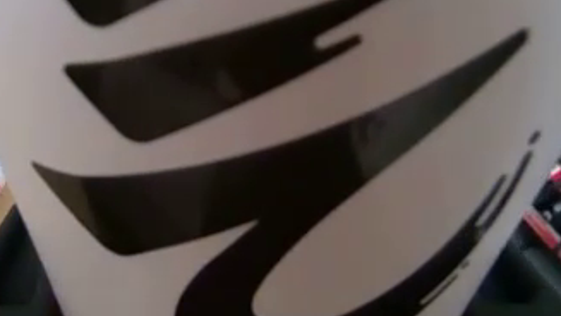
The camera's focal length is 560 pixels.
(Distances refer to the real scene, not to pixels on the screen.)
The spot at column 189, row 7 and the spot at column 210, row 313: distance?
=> My estimate is 1.4in.
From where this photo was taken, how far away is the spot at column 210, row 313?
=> Roughly 2.5in from the viewpoint.
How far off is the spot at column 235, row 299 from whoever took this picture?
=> Roughly 2.5in.
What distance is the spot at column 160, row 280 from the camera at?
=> Roughly 2.4in.
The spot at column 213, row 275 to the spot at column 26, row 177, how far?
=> Close to 0.9in.
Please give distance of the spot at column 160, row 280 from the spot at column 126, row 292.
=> roughly 0.2in
